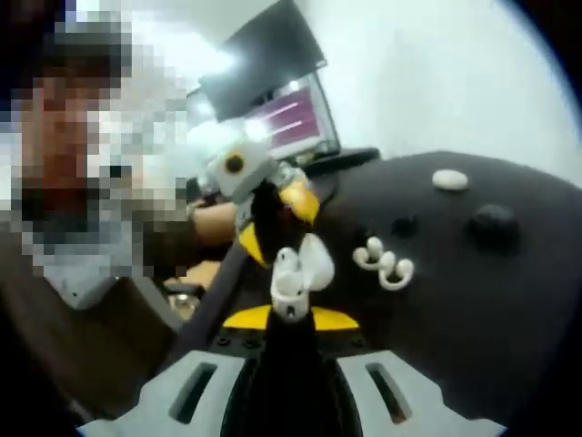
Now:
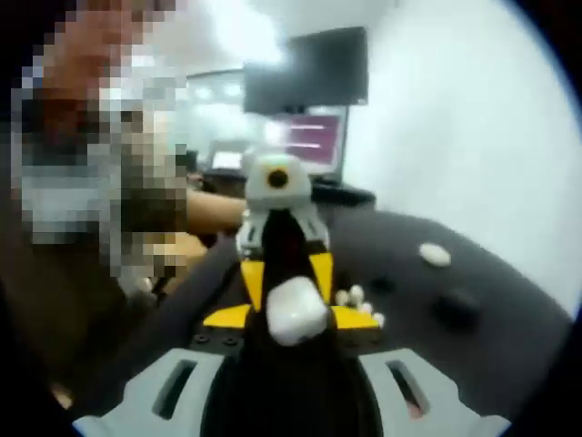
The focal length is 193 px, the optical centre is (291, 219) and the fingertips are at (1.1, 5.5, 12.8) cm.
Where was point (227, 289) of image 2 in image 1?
[245, 284]
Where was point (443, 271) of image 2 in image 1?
[464, 194]
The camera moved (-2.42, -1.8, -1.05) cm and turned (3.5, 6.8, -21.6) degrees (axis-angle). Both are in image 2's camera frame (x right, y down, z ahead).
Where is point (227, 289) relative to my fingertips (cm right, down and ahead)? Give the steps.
In image 1: (245, 284)
Lens distortion: small
With the camera's turn undone = (245, 284) rotated by (-3.5, -6.8, 21.6) degrees = (195, 273)
Parallax in x = 195 − 227 = -32 px
Pixels from centre = 195 − 291 = -96 px
Depth = (focal length × move right − pixels from centre × move ahead) ÷ parallax = (193 × (-2.42) − (-96) × (-1.05)) ÷ (-32) = (-467.06 − 100.8) ÷ (-32) = -567.86 ÷ (-32) = 17.7 cm
Right of the camera ≈ -6.4 cm
Down from the camera ≈ 7.0 cm
From the fingertips = (right, down, depth) − fingertips = (-6.4, 7.0, 17.7) − (1.1, 5.5, 12.8) = (-7.5, 1.5, 4.9) cm
Between the fingers? no
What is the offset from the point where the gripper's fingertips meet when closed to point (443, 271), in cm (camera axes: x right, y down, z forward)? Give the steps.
In image 1: (464, 194)
Lens distortion: too large to triangulate
Depth by eye ≈ 23.0 cm
Right of the camera ≈ 24.4 cm
Down from the camera ≈ 8.4 cm
From the fingertips = (right, down, depth) − fingertips = (24.4, 8.4, 23.0) − (1.1, 5.5, 12.8) = (23.3, 2.9, 10.2) cm
Between the fingers? no
